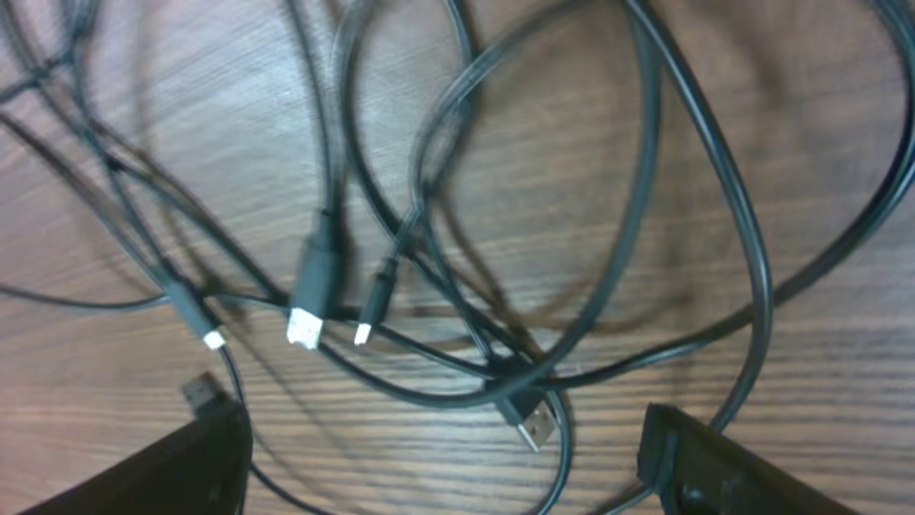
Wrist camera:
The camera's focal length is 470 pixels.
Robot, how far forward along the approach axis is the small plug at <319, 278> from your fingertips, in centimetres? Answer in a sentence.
Along the gripper's pointing direction, the small plug at <319, 278> lies ahead of the fingertips by 6.3 cm.
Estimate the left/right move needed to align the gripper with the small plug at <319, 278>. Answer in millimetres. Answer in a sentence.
The off-center distance of the small plug at <319, 278> from the gripper centerline is 44 mm left.
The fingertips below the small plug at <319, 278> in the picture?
Yes.
